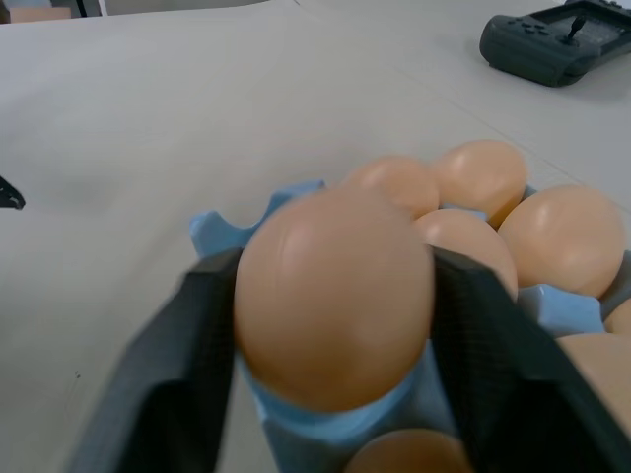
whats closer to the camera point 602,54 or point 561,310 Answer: point 561,310
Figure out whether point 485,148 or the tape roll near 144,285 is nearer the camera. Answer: can't see any tape roll
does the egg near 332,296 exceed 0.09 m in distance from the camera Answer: no
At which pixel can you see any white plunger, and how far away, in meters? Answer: no white plunger in this image
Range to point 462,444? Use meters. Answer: 0.070 m
